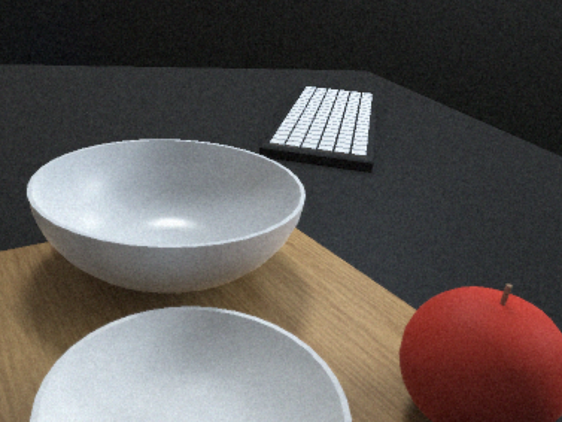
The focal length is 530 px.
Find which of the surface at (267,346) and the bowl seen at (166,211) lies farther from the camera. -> the bowl seen at (166,211)
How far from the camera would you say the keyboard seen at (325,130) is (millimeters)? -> approx. 691 millimeters
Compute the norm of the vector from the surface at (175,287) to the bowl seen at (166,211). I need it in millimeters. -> approx. 142 millimeters
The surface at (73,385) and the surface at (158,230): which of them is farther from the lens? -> the surface at (158,230)
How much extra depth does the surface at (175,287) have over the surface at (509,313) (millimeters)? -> approx. 60 millimeters
